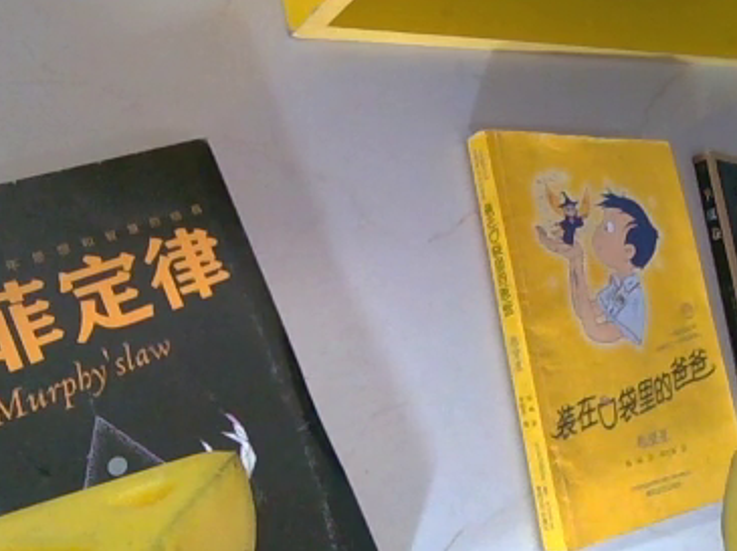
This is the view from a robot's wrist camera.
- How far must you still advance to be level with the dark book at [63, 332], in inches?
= 5.7
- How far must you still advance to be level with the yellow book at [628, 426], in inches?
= 9.8
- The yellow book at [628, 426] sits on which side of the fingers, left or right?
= right
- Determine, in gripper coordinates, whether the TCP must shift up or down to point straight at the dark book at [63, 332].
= down
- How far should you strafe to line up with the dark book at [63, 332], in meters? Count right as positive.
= -0.139
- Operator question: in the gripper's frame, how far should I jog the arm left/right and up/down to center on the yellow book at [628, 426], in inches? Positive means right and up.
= 3.0, -8.4
